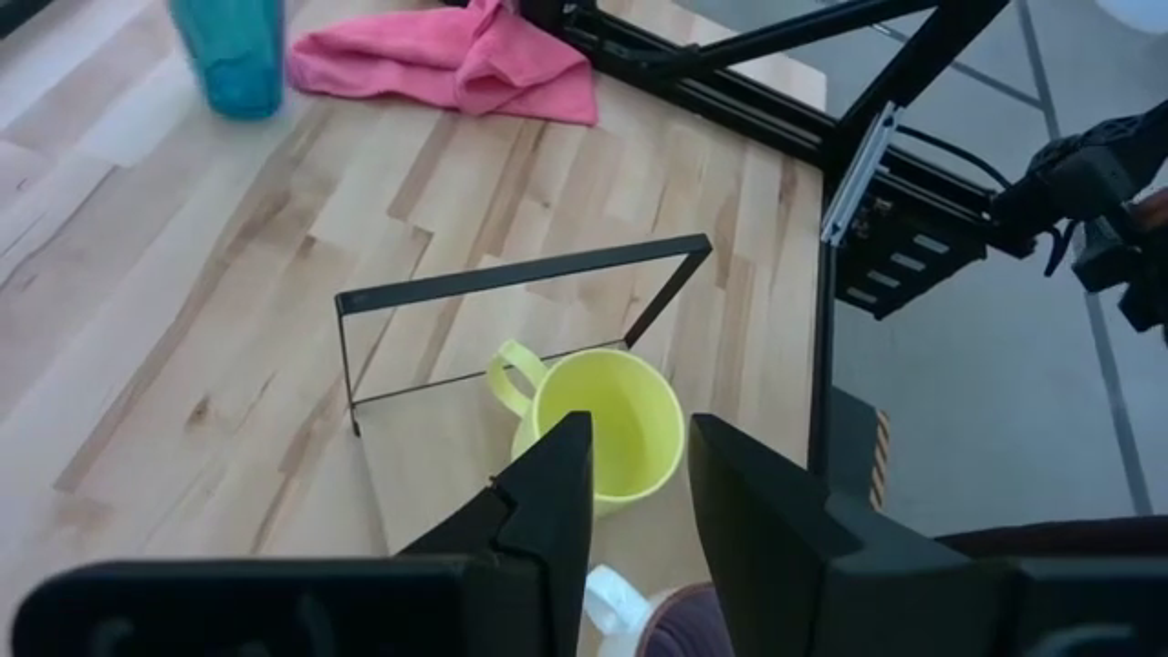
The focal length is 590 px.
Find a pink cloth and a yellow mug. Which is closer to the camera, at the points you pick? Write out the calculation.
Pink cloth: pixel (455, 64), depth ≈ 56.9 cm
Yellow mug: pixel (610, 429), depth ≈ 38.8 cm
Comparison: 38.8 < 56.9
Answer: yellow mug
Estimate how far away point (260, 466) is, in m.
0.380
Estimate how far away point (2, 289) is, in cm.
38.0
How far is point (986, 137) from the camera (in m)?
2.427
